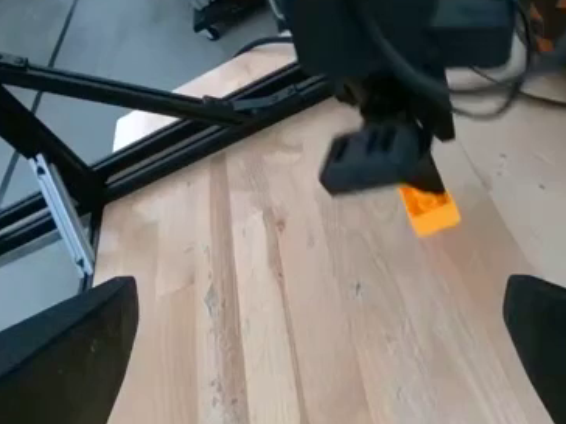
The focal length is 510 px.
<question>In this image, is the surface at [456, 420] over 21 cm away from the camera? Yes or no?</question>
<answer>Yes</answer>
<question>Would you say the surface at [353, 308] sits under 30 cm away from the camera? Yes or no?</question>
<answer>No</answer>
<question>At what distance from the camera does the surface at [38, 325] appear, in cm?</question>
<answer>7.8 cm</answer>
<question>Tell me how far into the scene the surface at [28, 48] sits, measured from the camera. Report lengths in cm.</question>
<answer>371.8 cm</answer>
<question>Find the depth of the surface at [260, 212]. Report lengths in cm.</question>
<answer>51.6 cm</answer>
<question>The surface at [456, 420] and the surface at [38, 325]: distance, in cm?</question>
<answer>31.0 cm</answer>
